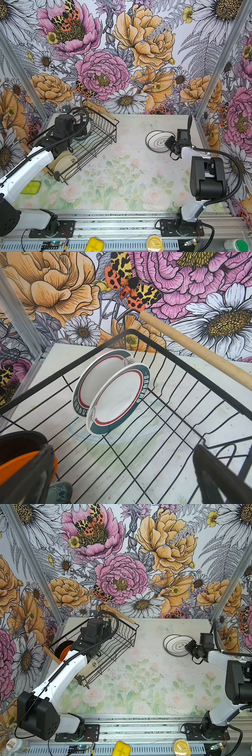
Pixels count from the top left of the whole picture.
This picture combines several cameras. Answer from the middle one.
the blue-grey patterned plate @ 60,491 relative to gripper: 112 millimeters left; 206 millimeters down; 79 millimeters forward
